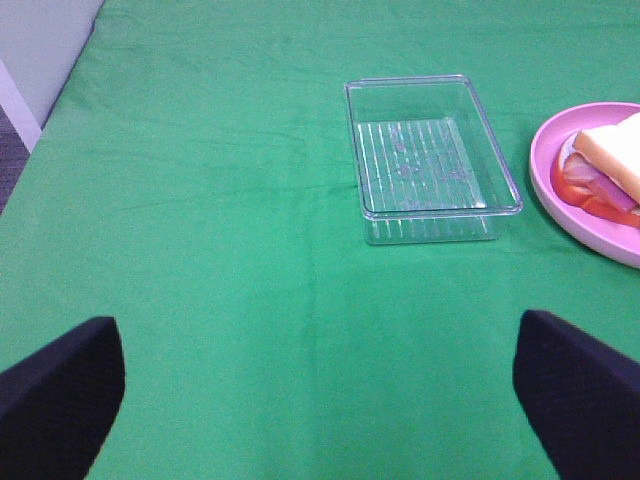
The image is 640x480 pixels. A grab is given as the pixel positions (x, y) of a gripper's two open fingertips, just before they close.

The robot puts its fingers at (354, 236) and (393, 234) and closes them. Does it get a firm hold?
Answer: No

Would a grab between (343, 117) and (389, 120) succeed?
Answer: No

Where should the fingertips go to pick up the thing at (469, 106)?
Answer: [[459, 163], [512, 164]]

